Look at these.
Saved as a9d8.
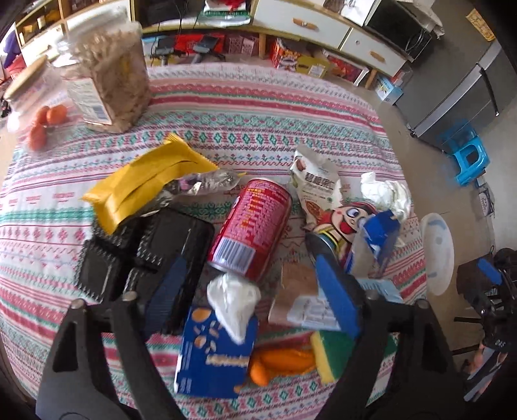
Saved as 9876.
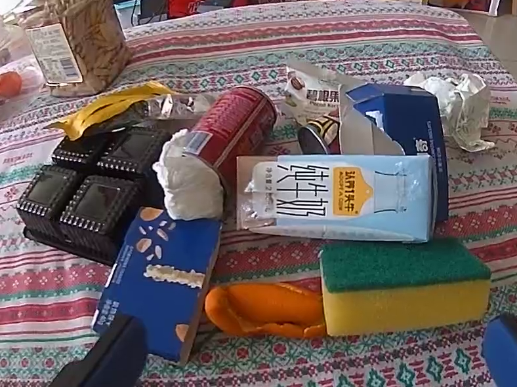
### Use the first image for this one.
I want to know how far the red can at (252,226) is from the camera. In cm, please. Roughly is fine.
About 14 centimetres from the camera.

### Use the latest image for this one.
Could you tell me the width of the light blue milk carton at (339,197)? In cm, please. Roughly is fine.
Somewhere near 5 centimetres.

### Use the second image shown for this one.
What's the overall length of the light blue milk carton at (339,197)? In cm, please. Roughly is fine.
About 12 centimetres, I think.

